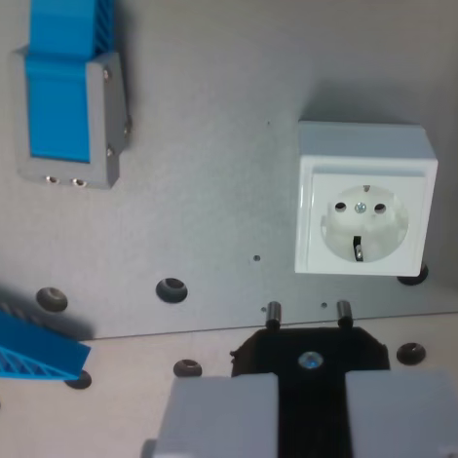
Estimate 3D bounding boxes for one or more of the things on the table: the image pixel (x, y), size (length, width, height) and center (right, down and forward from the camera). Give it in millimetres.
gray metal bracket: [107, 116]; [58, 42, 40]; [-68, -54, 282] mm
white power socket: [366, 190]; [60, 59, 50]; [63, -17, 283] mm

